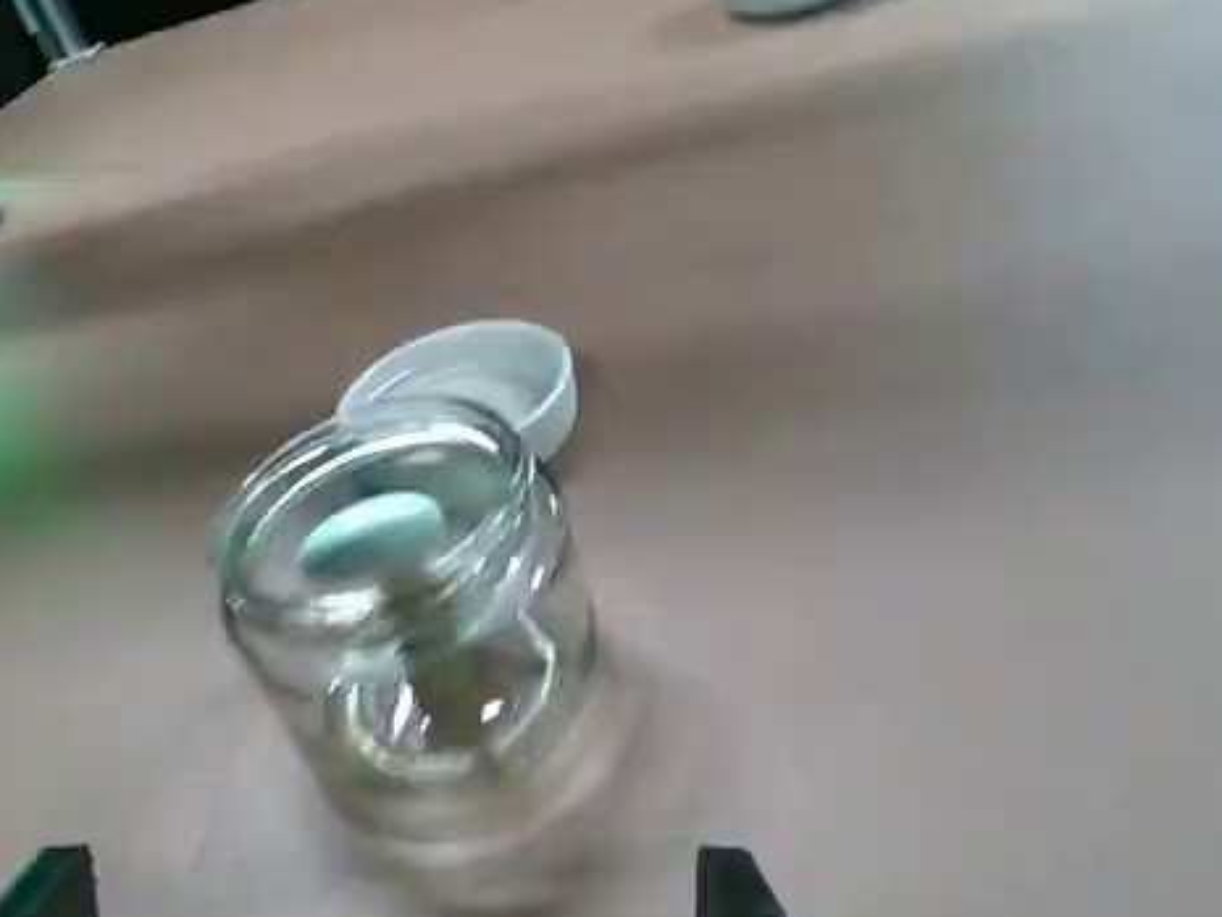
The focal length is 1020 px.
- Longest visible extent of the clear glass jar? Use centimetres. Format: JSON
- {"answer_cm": 12.7}
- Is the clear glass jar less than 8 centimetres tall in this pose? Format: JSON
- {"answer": true}
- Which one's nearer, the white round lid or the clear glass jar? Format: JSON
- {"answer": "clear glass jar"}
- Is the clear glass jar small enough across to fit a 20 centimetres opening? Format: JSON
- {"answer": true}
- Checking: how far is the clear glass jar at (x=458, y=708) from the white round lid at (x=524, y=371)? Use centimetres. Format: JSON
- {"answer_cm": 15.7}
